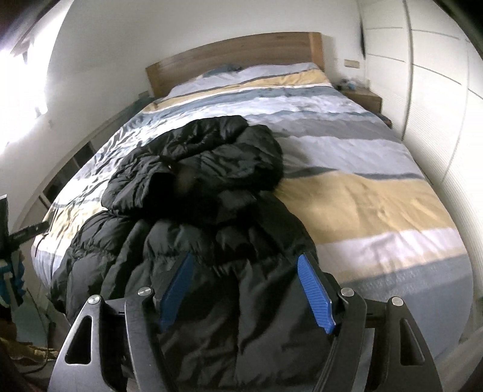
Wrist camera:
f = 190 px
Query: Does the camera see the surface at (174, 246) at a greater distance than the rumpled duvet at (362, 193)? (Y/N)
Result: N.
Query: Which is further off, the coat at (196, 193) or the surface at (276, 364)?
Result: The coat at (196, 193).
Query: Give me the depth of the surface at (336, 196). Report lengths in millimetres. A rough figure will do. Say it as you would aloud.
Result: Three hundred thirty millimetres.
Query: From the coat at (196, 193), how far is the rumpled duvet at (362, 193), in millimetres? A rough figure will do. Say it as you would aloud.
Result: Three hundred twenty-two millimetres.
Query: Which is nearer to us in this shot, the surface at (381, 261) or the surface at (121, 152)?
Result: The surface at (381, 261).
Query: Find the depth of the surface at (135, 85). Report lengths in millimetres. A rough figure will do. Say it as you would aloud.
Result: One thousand six hundred fourteen millimetres.
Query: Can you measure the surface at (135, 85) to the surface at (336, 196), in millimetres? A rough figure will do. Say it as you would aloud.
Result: Two thousand four hundred twenty-four millimetres.
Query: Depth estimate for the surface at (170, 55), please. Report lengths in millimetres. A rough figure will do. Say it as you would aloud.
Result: One thousand three hundred seventy-seven millimetres.
